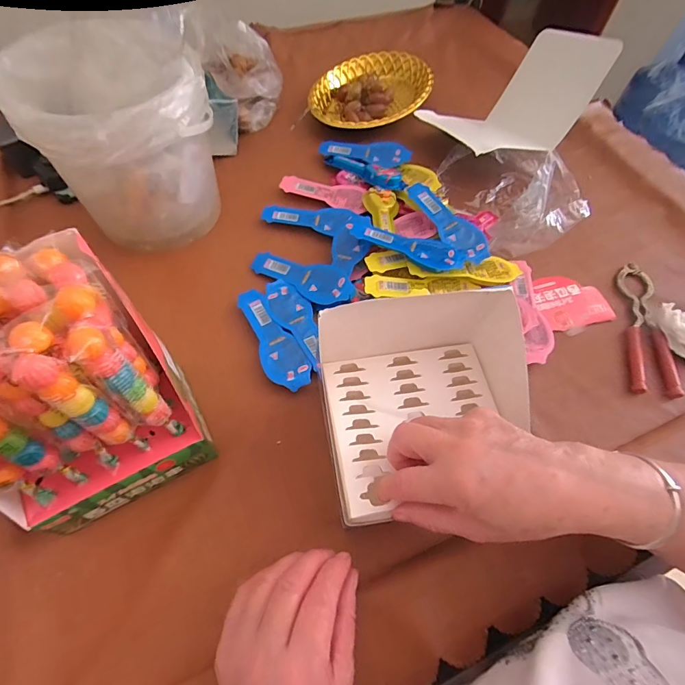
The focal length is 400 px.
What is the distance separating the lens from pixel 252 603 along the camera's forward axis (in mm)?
245

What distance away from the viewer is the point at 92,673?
0.270 meters

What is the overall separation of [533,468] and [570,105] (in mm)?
495

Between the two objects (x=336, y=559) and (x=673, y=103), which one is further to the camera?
(x=673, y=103)

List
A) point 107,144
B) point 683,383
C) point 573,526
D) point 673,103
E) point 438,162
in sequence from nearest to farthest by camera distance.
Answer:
point 573,526 → point 107,144 → point 683,383 → point 438,162 → point 673,103

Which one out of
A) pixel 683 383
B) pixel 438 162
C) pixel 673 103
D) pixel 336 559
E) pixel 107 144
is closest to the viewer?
pixel 336 559

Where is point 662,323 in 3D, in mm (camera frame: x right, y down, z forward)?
(339, -20, 420)

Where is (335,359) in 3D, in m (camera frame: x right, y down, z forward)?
(-0.006, 0.015, 0.347)

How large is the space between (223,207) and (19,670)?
18.23 inches

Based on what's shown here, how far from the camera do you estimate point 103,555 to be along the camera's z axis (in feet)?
1.009

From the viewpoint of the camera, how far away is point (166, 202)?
418 mm

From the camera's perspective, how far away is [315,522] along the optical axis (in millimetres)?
328

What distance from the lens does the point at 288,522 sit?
329 millimetres

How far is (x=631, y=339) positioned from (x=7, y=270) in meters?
0.529

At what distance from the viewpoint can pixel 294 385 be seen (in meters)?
0.376

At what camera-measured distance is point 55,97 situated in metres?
0.405

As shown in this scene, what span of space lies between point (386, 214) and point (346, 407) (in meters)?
0.252

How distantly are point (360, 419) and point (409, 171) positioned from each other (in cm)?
36.6

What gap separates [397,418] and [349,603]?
5.32 inches

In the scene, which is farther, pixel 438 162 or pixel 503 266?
pixel 438 162

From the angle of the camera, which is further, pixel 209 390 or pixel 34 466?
pixel 209 390

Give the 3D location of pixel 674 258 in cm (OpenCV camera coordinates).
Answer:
(41.3, -10.4, 49.2)

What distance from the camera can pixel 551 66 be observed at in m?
0.527
